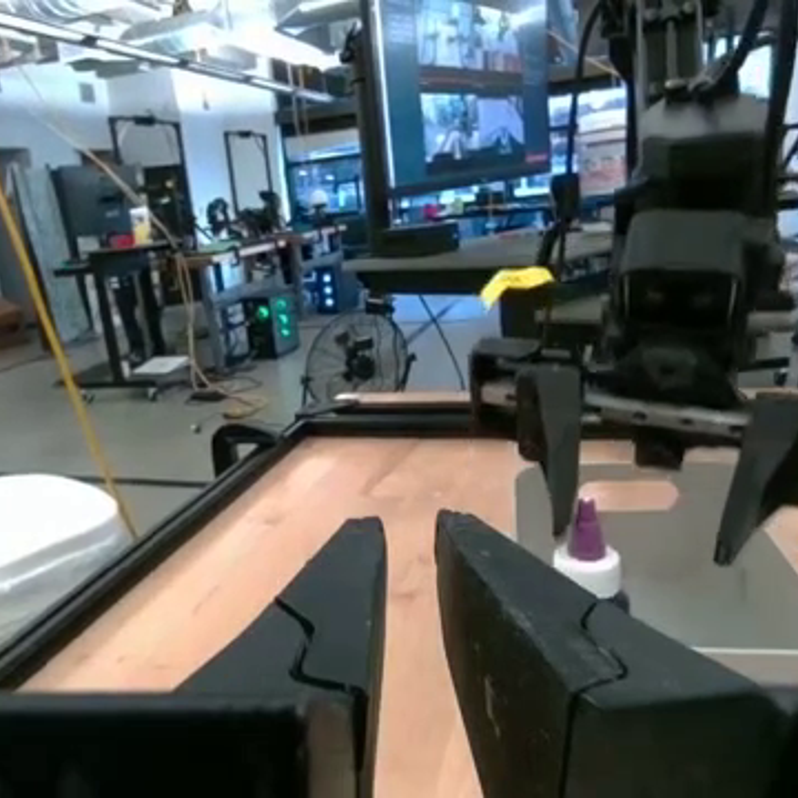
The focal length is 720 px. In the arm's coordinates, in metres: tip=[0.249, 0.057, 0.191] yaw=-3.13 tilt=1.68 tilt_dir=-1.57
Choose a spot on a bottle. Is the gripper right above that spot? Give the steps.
Bottle: pixel (584, 557)
Going straight down, the gripper lands: below the image
Gap right in the image ≈ 0.084 m
Gap up in the image ≈ 0.180 m
Image right, in the arm's axes = (cos(yaw), sin(yaw)) = (cos(-3.13), sin(-3.13)) = (-1.000, -0.012)
Image up, in the arm's axes = (-sin(yaw), cos(yaw)) = (0.012, -1.000)
Move = gap right * image right + gap up * image up = 0.084 * (-1.000, -0.012) + 0.180 * (0.012, -1.000) = (-0.082, -0.181) m
Target = tip + move = (0.249, 0.057) + (-0.082, -0.181) = (0.167, -0.124) m
Distance to move = sqrt((-0.082)^2 + (-0.181)^2) = 0.199 m
Lined up (within 0.02 m)? 0.199 >= 0.02, so no
